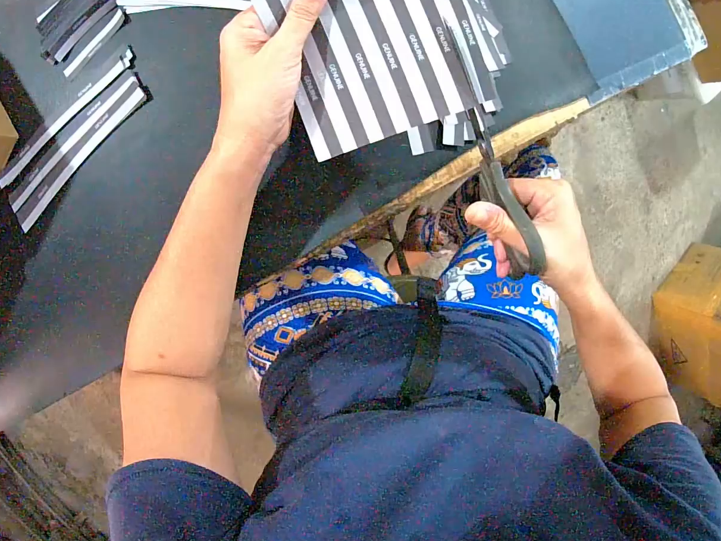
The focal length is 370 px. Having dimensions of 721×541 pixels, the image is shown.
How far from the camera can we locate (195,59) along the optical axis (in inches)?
9.79

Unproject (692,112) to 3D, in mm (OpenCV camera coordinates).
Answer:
(1656, -730, 1107)

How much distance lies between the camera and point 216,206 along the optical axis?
0.712 ft

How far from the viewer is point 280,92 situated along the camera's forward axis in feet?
0.644

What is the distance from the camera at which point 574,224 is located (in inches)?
9.08

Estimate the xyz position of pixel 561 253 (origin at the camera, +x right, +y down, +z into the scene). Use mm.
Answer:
(143, -10, 232)

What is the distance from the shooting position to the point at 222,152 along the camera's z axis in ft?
0.676

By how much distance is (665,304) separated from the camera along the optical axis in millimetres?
1241

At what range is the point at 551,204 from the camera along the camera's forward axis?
0.769 feet

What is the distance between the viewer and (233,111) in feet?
0.648

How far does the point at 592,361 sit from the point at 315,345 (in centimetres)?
28.1

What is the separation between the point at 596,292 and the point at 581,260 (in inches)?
1.36

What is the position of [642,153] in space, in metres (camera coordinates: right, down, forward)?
(1.202, -0.464, 1.150)

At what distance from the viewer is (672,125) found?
1138mm
